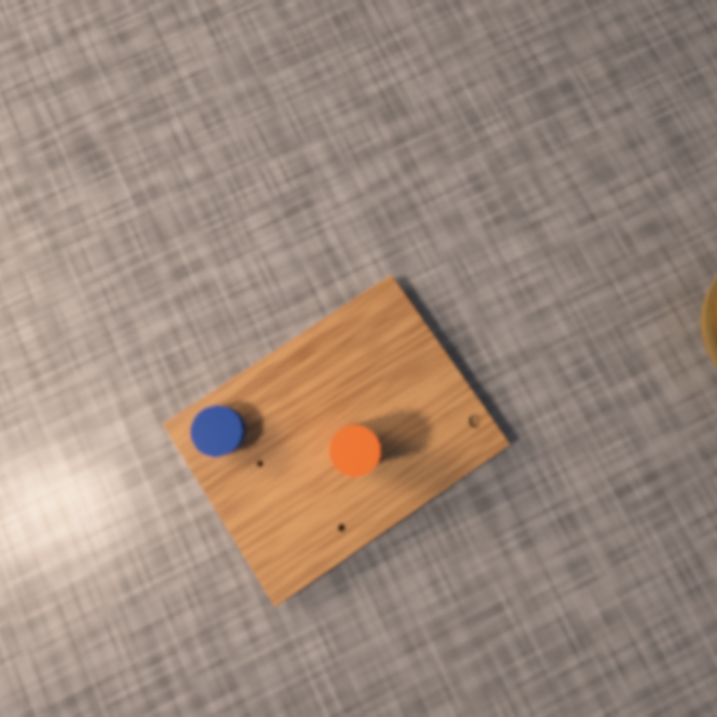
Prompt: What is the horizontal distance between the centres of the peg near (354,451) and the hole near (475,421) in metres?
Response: 0.076

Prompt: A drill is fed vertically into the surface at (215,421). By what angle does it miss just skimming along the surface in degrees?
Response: 90

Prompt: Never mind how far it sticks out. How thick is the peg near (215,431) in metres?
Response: 0.030

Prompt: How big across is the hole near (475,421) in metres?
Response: 0.009

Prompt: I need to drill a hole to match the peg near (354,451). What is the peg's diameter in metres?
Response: 0.026

